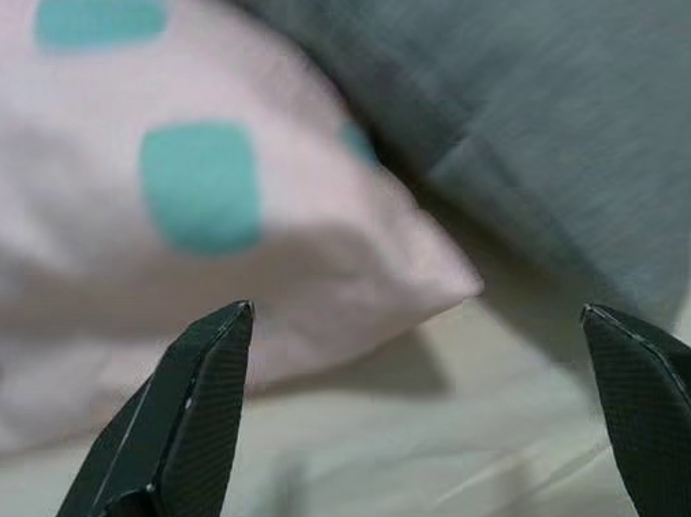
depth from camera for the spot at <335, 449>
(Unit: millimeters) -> Looks like 198 millimeters.
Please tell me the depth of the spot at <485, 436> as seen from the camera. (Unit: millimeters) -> Looks like 196 millimeters.
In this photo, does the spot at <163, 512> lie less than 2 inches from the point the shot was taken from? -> Nope.
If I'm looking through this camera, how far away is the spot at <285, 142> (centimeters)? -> I'd say 16.6 centimeters.
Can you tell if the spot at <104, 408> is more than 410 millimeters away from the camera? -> Nope.
